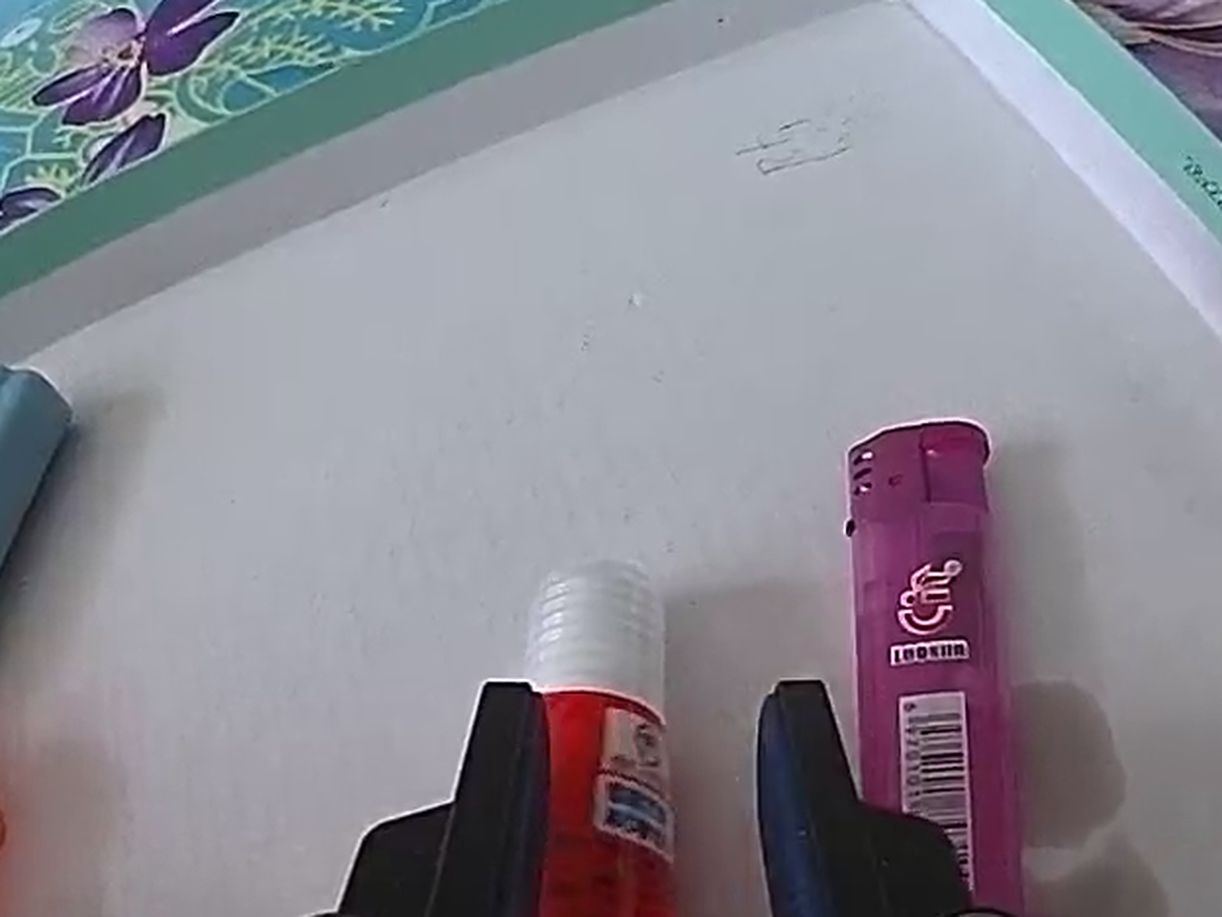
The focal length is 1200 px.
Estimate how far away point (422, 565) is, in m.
0.188
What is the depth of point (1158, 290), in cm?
18.7
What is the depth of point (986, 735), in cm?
13.8
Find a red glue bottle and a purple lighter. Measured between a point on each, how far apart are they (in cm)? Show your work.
Red glue bottle: at (594, 827), depth ~ 14.0 cm
Purple lighter: at (935, 653), depth ~ 14.6 cm
Gap across the image ~ 4.7 cm
Depth gap = 14.6 - 14.0 = 0.6 cm
Distance = sqrt(gap across the image**2 + depth gap**2) = sqrt(4.7**2 + 0.6**2) = 4.7 cm
